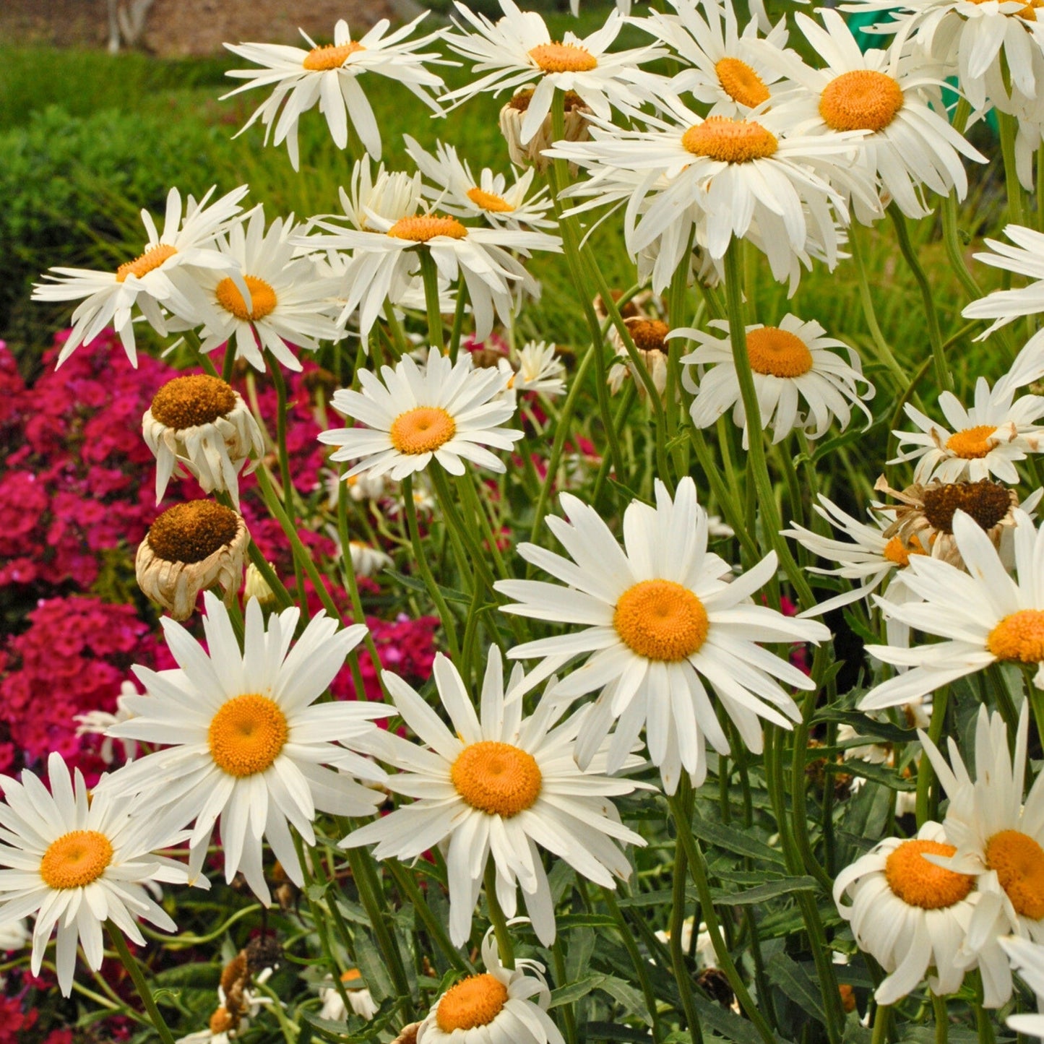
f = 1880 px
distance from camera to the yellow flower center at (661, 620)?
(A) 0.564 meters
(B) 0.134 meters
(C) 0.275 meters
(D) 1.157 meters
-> (A) 0.564 meters
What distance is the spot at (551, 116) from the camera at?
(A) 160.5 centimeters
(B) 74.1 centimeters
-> (B) 74.1 centimeters
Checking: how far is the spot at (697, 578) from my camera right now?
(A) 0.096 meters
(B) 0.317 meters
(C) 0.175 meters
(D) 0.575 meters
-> (D) 0.575 meters
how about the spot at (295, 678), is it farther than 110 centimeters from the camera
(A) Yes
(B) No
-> (B) No
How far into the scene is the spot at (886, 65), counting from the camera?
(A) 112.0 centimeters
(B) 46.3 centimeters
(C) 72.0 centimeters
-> (C) 72.0 centimeters
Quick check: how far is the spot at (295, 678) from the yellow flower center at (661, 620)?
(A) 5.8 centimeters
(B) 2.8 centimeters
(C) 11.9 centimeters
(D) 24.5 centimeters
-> (C) 11.9 centimeters
